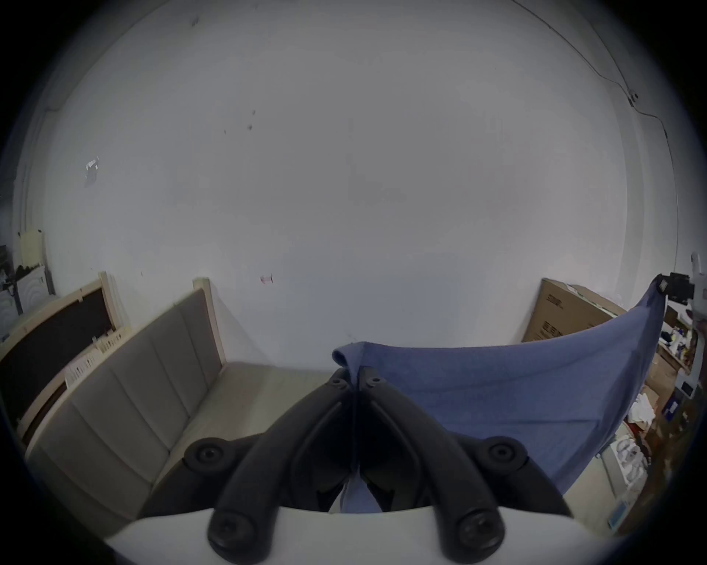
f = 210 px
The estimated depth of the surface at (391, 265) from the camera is 71.6 cm.
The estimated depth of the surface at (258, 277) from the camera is 71.6 cm.
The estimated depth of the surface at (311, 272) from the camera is 71.6 cm.
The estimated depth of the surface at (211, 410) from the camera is 53.8 cm.
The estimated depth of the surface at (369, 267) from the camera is 71.7 cm.
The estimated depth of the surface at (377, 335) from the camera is 80.5 cm.
